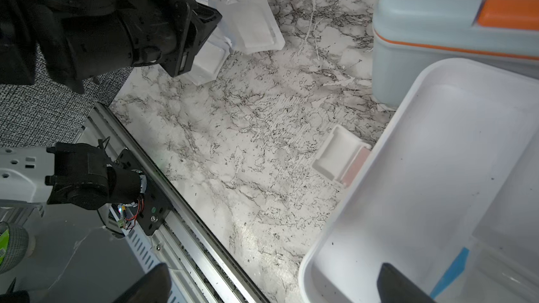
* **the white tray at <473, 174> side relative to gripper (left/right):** right
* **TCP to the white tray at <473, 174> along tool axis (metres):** 0.082
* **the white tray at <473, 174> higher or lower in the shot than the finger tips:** higher
